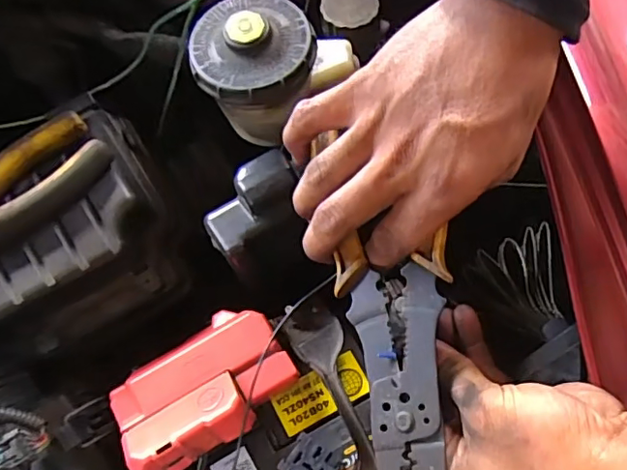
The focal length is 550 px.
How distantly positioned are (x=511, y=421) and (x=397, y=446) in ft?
0.212

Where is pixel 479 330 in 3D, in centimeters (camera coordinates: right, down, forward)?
(9.4, 5.4, 30.0)

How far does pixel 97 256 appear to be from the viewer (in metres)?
0.341

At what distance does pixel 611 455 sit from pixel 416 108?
0.175 metres

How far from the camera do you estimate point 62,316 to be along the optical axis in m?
0.379

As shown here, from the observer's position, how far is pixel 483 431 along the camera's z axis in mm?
240

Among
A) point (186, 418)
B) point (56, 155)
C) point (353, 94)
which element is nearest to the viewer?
point (353, 94)

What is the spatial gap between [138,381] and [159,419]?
0.100 ft

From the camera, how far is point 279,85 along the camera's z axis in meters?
0.322

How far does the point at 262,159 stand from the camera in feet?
1.143

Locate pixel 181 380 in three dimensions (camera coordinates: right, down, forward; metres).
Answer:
(-0.083, 0.093, 0.351)

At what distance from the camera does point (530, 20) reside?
9.54 inches

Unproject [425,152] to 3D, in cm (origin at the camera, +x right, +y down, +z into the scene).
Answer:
(5.2, -3.7, 25.4)

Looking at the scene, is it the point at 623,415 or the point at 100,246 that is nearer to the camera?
the point at 623,415

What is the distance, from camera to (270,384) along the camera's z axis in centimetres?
34.6

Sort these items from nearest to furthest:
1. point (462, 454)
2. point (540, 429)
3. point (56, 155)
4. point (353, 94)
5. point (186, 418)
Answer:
1. point (540, 429)
2. point (462, 454)
3. point (353, 94)
4. point (186, 418)
5. point (56, 155)

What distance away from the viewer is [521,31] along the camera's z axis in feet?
0.801

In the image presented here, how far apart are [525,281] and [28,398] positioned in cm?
37.5

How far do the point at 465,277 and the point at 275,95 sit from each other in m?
0.208

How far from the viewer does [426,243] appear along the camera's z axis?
0.281 m

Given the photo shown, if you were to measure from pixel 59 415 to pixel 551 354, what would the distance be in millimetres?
344

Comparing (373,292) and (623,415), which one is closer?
(623,415)

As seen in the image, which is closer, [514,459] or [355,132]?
[514,459]
